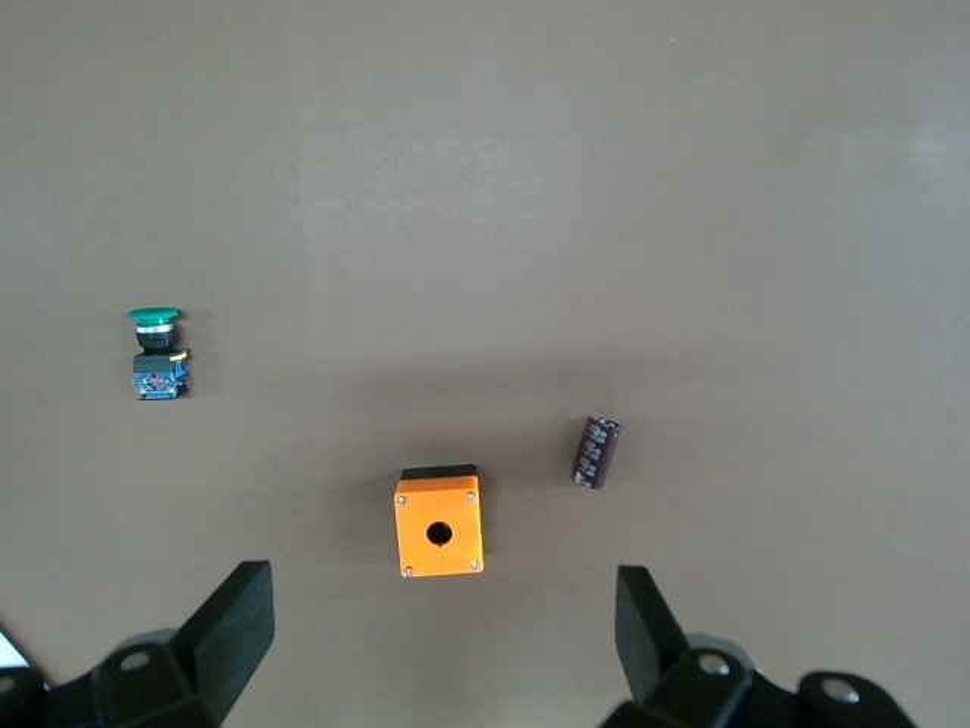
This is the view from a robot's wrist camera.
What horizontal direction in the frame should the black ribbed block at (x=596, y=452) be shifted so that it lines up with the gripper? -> left
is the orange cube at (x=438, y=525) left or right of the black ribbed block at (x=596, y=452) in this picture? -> left
